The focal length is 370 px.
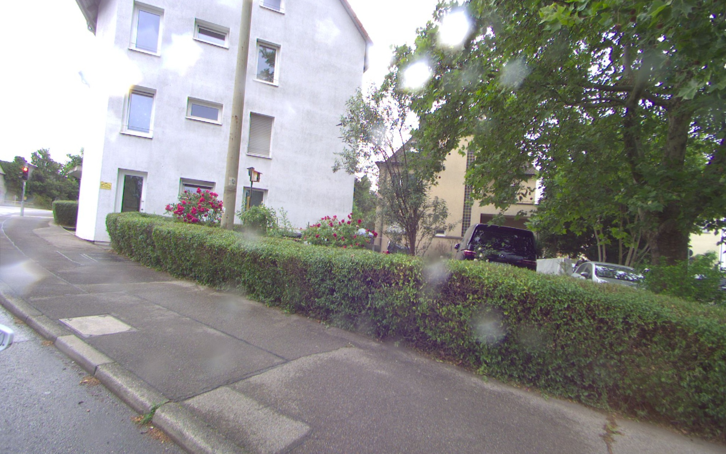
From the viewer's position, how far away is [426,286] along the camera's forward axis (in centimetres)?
422

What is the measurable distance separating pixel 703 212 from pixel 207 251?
367 inches

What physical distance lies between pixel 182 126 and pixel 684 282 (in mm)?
13969

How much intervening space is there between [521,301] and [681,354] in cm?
124

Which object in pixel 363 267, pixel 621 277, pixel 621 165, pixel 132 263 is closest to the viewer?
pixel 363 267

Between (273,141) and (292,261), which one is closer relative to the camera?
(292,261)

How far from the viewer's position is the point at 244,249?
622 cm

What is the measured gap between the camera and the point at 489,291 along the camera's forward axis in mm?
3837

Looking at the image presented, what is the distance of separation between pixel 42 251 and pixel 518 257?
39.4 ft

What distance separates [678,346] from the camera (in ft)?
10.1

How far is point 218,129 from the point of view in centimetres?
1350

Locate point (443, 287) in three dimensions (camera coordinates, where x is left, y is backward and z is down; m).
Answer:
(-0.89, -4.20, 0.55)

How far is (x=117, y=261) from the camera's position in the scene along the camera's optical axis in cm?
916

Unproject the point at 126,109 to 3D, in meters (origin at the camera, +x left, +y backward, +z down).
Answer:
(8.03, -12.59, -4.16)

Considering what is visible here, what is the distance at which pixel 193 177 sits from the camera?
13177 millimetres

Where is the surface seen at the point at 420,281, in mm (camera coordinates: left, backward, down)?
(-636, -4278, 485)

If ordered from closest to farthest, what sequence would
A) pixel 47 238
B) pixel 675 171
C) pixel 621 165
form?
pixel 621 165 < pixel 675 171 < pixel 47 238

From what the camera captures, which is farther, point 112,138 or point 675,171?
point 112,138

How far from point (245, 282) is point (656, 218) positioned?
7321mm

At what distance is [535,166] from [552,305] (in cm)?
538

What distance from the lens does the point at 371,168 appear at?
23.3 ft

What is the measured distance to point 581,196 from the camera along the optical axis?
24.9 feet
